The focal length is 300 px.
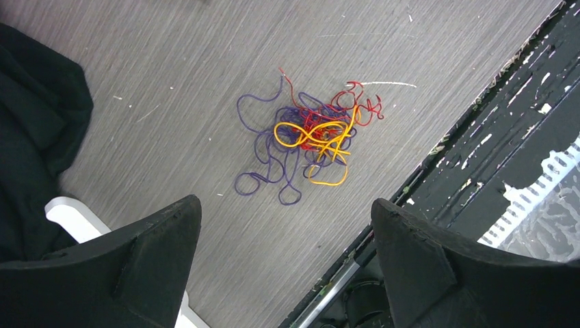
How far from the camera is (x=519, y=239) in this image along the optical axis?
0.357 meters

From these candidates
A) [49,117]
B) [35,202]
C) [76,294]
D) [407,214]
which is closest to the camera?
[76,294]

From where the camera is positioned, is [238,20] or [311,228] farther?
[311,228]

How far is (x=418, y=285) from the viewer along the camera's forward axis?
9.4 centimetres

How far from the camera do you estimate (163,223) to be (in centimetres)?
10.5

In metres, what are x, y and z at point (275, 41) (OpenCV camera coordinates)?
(-0.015, -0.139, 0.328)

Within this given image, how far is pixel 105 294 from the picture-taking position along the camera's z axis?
72 millimetres

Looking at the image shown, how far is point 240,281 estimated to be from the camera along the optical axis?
1.280 ft

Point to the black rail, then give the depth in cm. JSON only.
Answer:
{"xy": [492, 156], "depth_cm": 34.1}

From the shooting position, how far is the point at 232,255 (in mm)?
383

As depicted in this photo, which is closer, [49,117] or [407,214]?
[407,214]

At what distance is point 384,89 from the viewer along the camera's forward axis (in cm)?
33.3

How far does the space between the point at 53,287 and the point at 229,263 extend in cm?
34.7

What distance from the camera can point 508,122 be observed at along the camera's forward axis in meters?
0.333

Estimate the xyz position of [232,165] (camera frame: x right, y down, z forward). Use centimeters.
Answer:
(-7.0, -0.1, 35.9)

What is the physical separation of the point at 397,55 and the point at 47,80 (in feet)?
1.278

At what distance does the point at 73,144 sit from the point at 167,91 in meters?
0.130

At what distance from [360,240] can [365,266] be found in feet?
0.113
